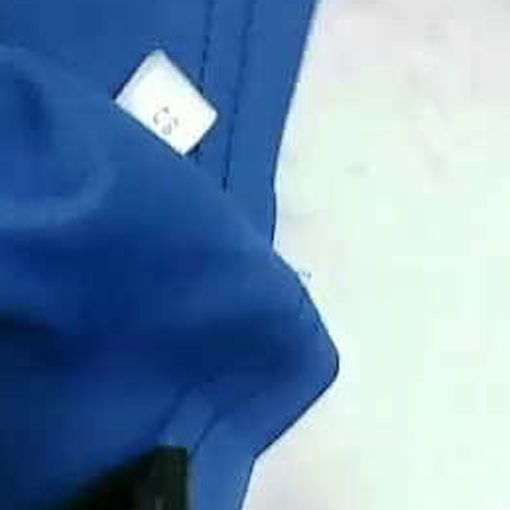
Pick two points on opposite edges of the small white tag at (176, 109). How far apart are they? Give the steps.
Physical size: about 1.7 cm
Edge pixels: (135, 74), (205, 134)
Apparent size = sqrt((205 - 135)^2 + (134 - 74)^2) = 92 px
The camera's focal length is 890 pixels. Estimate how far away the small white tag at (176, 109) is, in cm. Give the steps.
Depth = focal length * physical size / apparent size = 890 * 1.7 / 92 = 16.4 cm
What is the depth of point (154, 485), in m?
0.12
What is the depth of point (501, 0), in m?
0.17
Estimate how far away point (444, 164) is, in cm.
17.7
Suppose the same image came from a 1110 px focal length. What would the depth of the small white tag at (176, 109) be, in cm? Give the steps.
Depth = focal length * physical size / apparent size = 1110 * 1.7 / 92 = 20.5 cm
